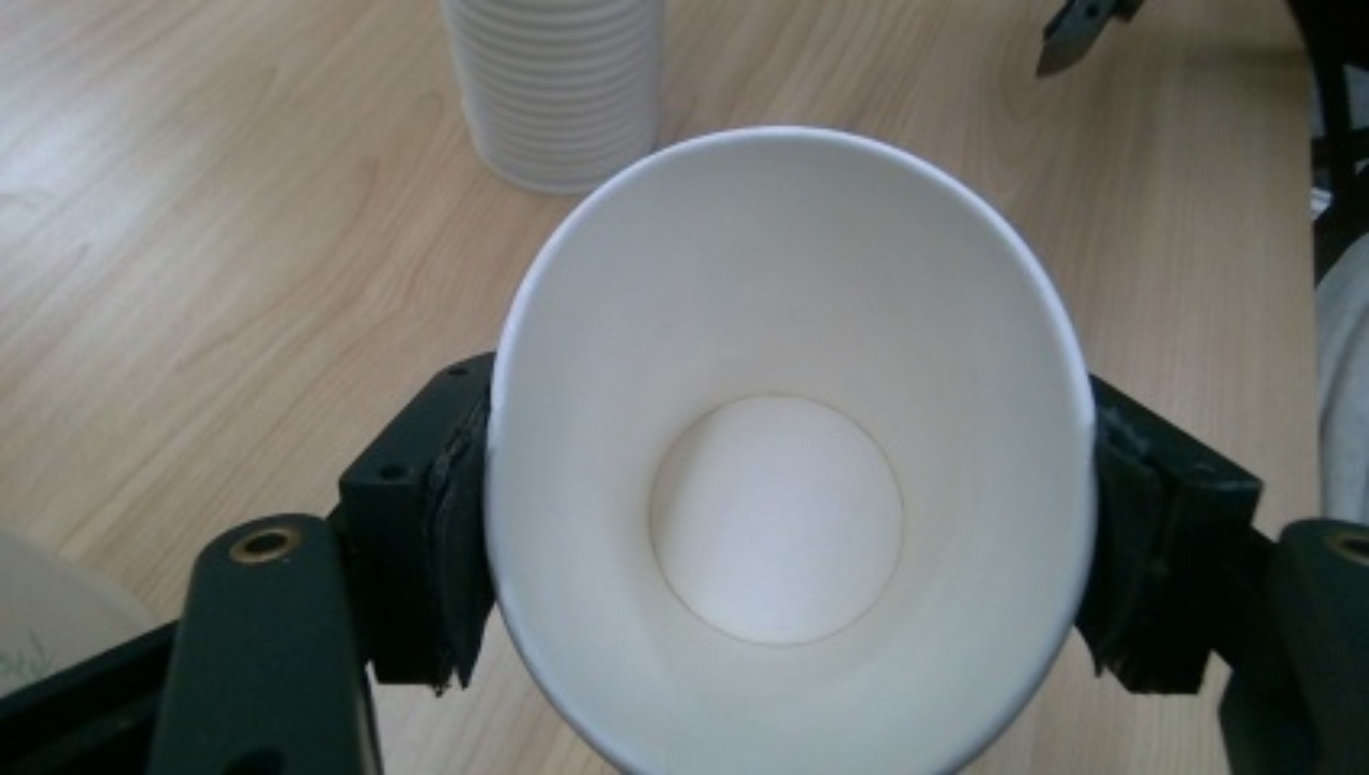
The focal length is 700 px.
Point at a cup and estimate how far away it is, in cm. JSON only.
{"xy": [553, 56], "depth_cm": 20.9}
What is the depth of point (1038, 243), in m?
0.271
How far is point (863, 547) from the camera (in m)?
0.129
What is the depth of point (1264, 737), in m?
0.062
